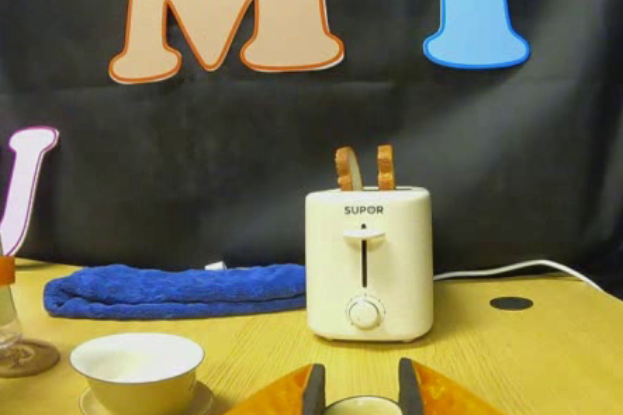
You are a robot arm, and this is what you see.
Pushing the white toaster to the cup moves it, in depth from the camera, closer
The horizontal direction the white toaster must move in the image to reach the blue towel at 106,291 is left.
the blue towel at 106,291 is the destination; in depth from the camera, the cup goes farther
